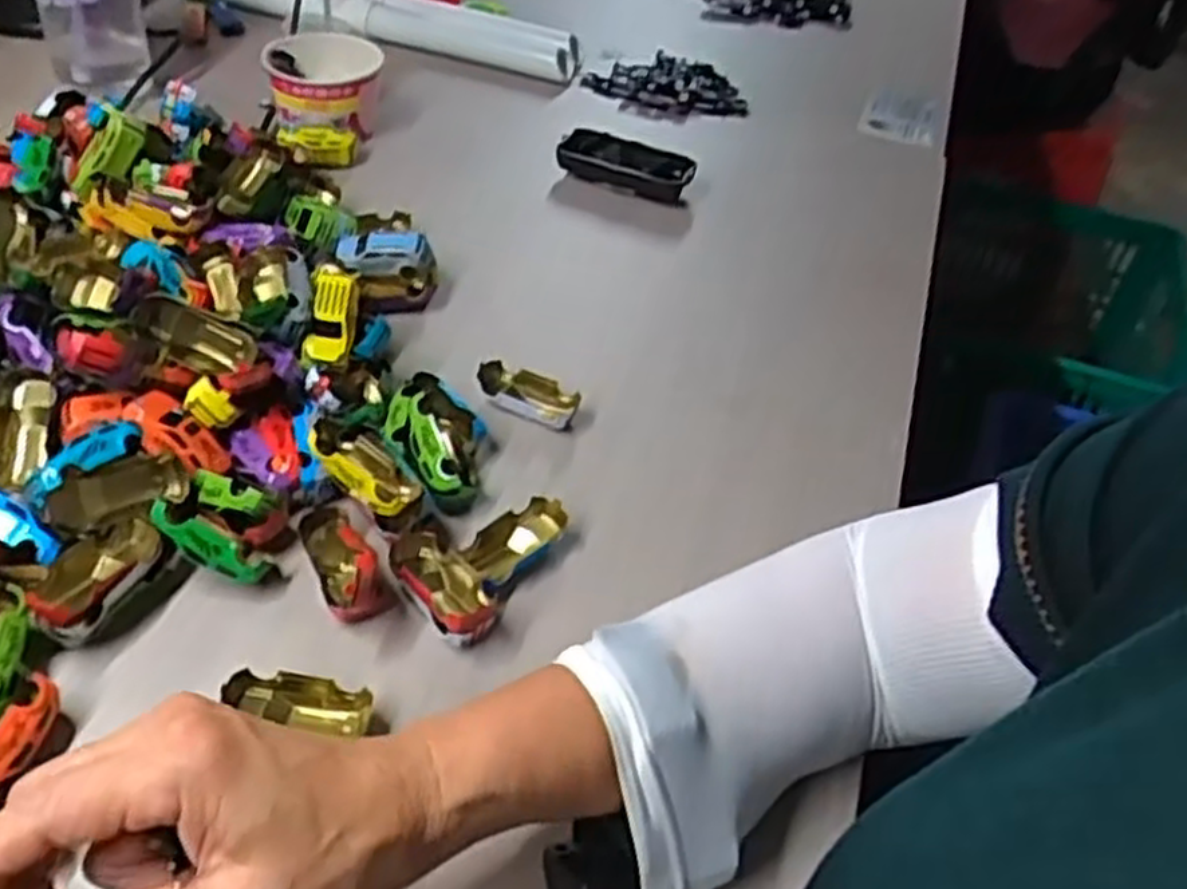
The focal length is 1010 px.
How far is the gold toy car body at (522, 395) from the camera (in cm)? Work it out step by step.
Edge pixels: (476, 374), (576, 413)
Real size ≈ 6.5 cm
Size in pixels = √((576 - 476)² + (413 - 374)²) = 107 px
Depth = focal length · real size / size in pixels = 1010 · 6.5 / 107 = 61.4 cm
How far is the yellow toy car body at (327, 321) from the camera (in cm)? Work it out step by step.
Edge pixels: (338, 266), (323, 366)
Real size ≈ 5.9 cm
Size in pixels = √((338 - 323)² + (366 - 266)²) = 101 px
Depth = focal length · real size / size in pixels = 1010 · 5.9 / 101 = 59.0 cm
